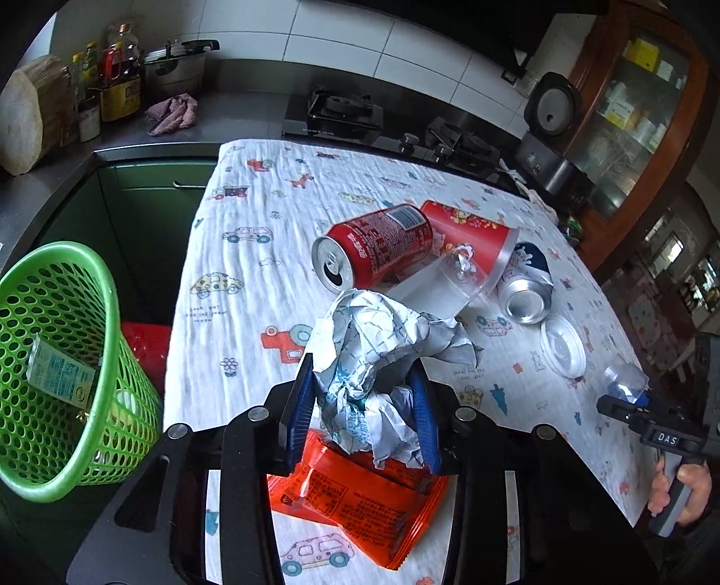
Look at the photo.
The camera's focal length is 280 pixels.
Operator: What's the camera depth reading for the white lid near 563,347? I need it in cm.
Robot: 30 cm
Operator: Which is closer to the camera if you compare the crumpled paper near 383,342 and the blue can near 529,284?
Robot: The crumpled paper
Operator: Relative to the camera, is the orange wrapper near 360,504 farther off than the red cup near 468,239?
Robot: No
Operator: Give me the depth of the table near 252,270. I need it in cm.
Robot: 24 cm
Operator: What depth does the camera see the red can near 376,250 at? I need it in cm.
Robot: 22 cm
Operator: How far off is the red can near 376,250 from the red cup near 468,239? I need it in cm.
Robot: 12 cm
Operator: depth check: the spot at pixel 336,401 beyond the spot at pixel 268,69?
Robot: No
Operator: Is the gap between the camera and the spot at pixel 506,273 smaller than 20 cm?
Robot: No
